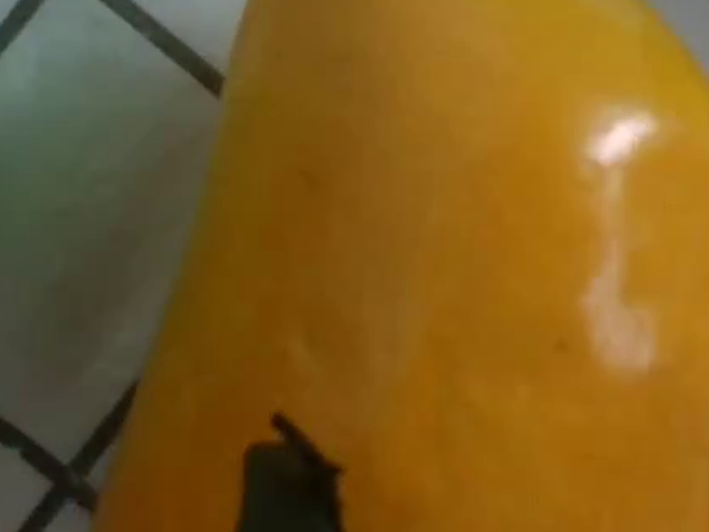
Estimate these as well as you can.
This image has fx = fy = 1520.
The real-world distance between the spot at column 207, row 441 and the spot at column 534, row 377 is approximately 29 mm.
The straight-line distance between the spot at column 597, row 32 and the spot at column 674, row 517 is 41 mm.
In camera coordinates, the spot at column 597, row 32 has a depth of 134 mm.
Measured in 3D, the distance from the spot at column 263, row 74 to the spot at column 356, row 452 is 36 mm.
The distance from the camera to the spot at column 356, row 452 comes out to 126 mm.
In this image, the spot at column 9, row 310 is behind the spot at column 674, row 517 by roughly 41 mm.
The spot at column 534, row 377 is at a depth of 126 mm.
